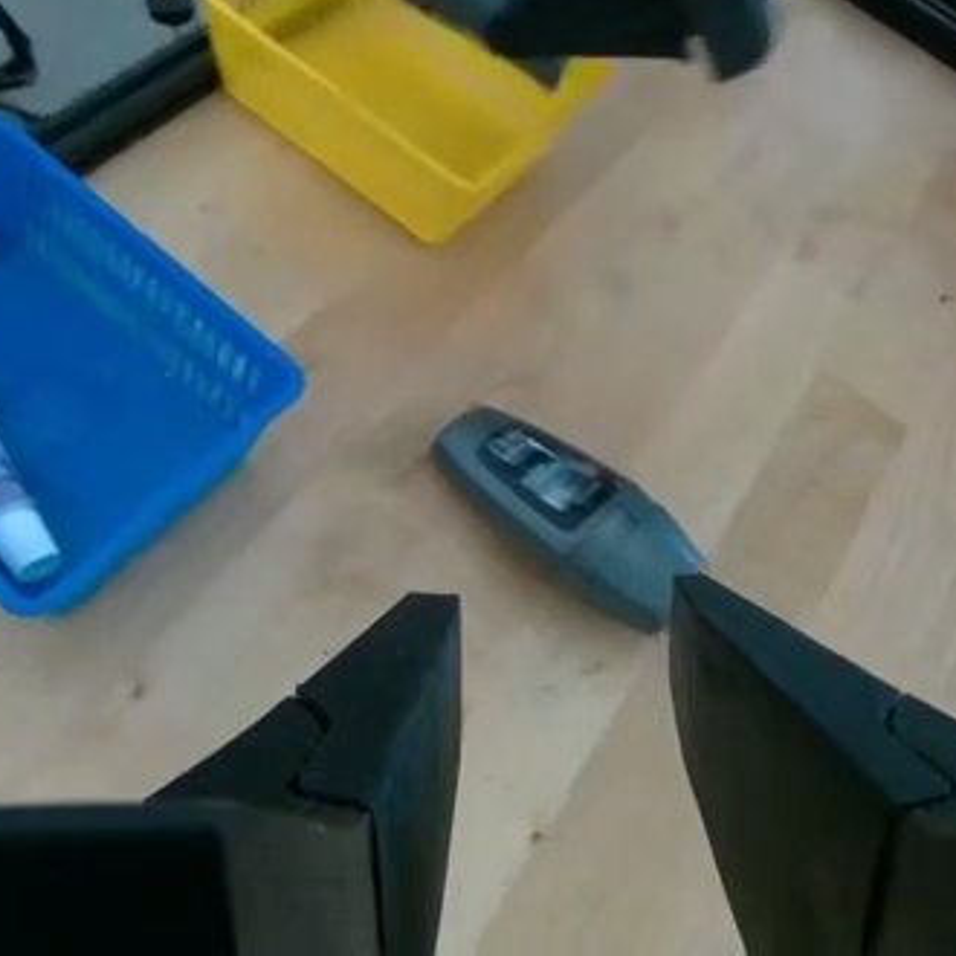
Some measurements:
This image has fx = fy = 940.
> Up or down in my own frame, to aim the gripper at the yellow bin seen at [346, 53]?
It's up.
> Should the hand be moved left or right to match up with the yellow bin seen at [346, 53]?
The answer is left.
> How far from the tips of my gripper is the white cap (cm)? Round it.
Approximately 24cm.
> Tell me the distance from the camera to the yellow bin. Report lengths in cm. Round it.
Approximately 46cm.
